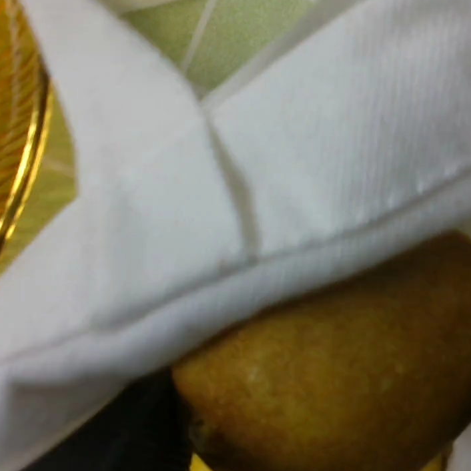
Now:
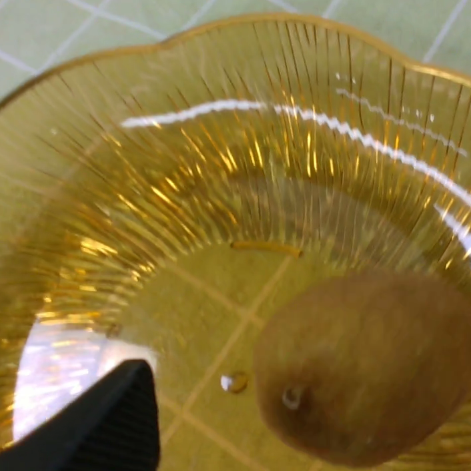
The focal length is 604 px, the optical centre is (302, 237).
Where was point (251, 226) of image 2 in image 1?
out of view
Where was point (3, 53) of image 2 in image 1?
out of view
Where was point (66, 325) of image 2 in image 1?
out of view
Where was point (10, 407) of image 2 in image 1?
out of view
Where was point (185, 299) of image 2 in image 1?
out of view
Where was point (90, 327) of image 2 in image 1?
out of view
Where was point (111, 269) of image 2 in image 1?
out of view
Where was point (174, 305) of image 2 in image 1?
out of view
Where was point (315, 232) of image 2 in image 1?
out of view
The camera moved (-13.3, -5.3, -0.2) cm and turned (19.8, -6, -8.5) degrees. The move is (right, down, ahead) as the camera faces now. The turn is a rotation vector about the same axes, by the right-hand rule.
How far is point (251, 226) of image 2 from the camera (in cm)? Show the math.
Match in image 1: out of view, so can't triangulate
Depth ≈ 22.7 cm
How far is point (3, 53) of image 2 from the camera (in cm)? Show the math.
Match in image 1: out of view, so can't triangulate
Depth ≈ 26.6 cm
